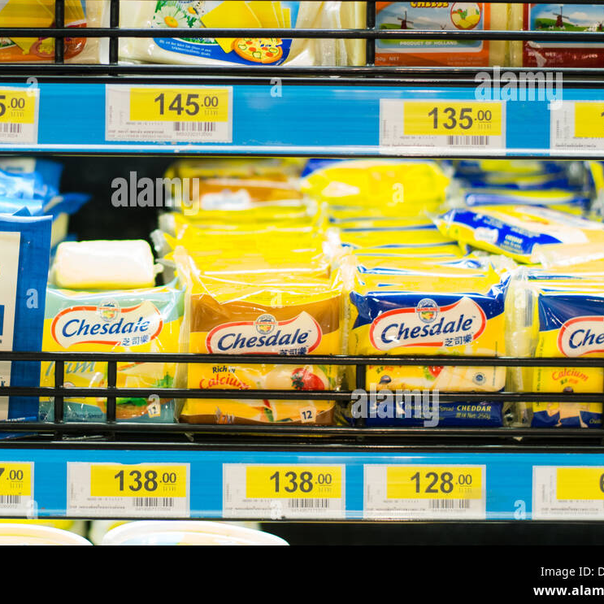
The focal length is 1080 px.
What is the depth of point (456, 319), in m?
0.556
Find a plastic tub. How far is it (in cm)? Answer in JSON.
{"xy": [187, 536], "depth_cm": 64.4}
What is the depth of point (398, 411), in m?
0.550
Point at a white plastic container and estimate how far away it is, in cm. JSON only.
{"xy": [1, 536], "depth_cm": 63.1}
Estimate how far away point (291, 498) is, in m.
0.531
